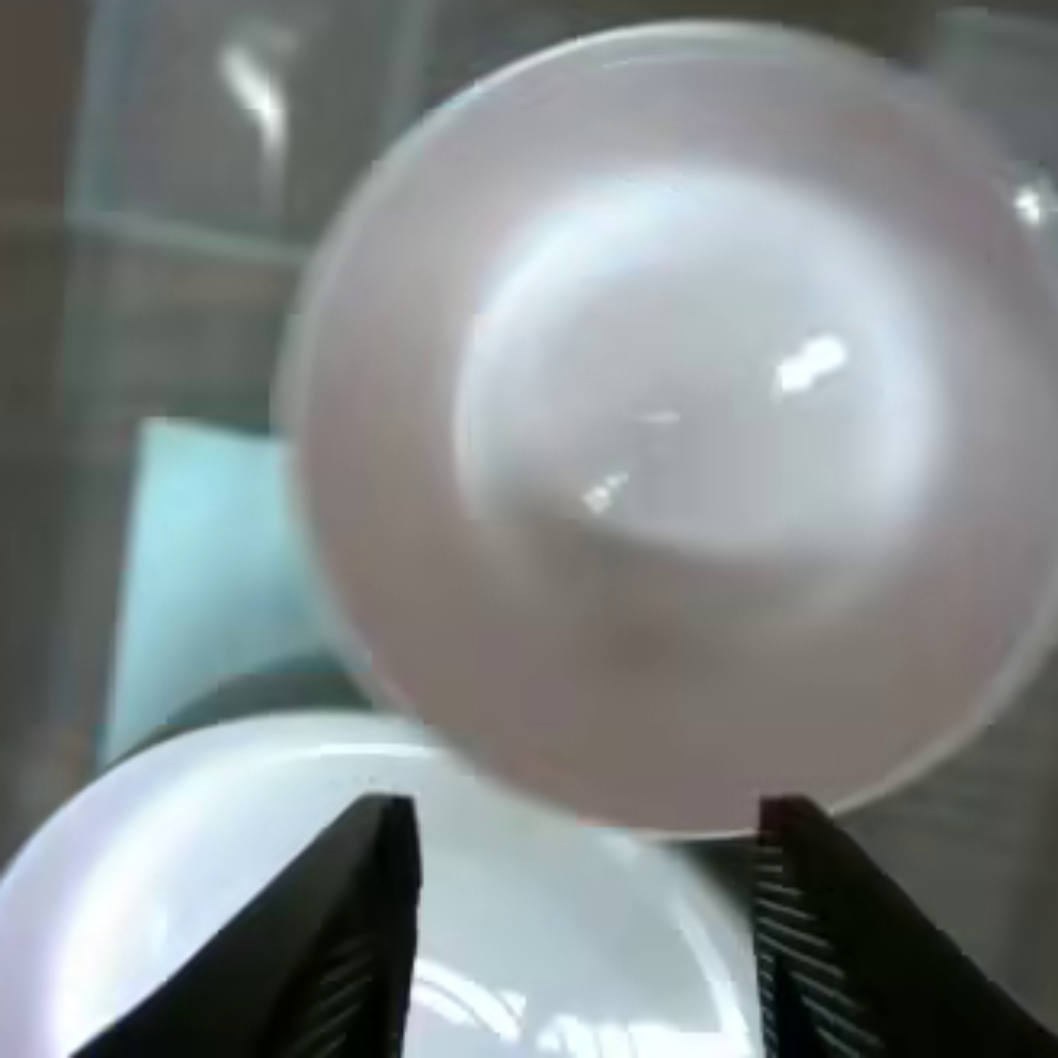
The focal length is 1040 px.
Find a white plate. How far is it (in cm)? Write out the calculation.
Pixel: (694, 389)
Edge pixels: (575, 43), (830, 806)
Apparent size = √((830 − 575)² + (806 − 43)²) = 804 px
Real size ≈ 16.5 cm
Distance from the camera = focal length × real size / apparent size = 1040 × 16.5 / 804 = 21.3 cm
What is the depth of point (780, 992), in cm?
8.3
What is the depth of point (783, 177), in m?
0.209
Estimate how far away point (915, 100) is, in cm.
20.4
